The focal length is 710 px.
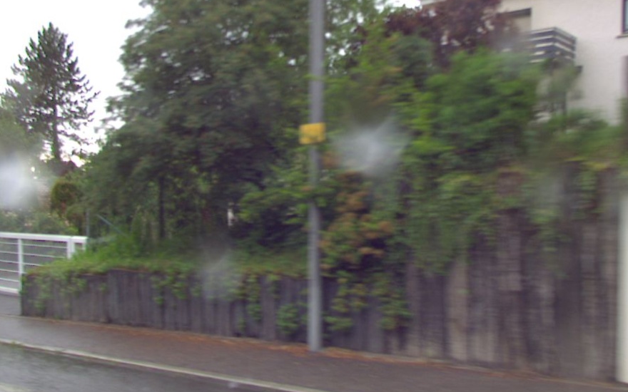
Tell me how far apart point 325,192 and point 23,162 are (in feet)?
113

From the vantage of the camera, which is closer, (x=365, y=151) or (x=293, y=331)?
(x=293, y=331)

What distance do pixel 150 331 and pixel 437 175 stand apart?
4.99 meters

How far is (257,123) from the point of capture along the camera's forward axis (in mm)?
9878

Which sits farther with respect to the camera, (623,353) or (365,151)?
(365,151)

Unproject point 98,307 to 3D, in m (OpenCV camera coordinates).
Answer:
(-3.36, 1.70, 10.95)

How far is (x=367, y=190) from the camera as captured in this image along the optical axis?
7531 millimetres

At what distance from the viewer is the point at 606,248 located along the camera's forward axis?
243 inches

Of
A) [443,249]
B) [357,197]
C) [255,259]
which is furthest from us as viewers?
[255,259]

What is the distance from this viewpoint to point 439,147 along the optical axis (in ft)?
23.0

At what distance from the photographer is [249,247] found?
10125mm

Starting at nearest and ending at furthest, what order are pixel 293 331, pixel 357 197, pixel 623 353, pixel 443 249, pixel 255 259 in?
1. pixel 623 353
2. pixel 443 249
3. pixel 357 197
4. pixel 293 331
5. pixel 255 259

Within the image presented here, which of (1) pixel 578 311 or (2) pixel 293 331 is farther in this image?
(2) pixel 293 331

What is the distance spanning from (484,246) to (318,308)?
204 cm

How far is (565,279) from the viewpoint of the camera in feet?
20.7

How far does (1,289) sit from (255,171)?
28.4ft

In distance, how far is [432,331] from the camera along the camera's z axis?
7173 mm

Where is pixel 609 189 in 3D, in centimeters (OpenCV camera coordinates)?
(250, -4, 614)

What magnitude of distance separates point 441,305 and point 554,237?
4.38 ft

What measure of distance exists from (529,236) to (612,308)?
3.04ft

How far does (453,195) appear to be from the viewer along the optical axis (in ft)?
22.9

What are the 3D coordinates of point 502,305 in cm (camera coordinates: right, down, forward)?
(177, 100, 670)

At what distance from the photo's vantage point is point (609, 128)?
22.9 ft
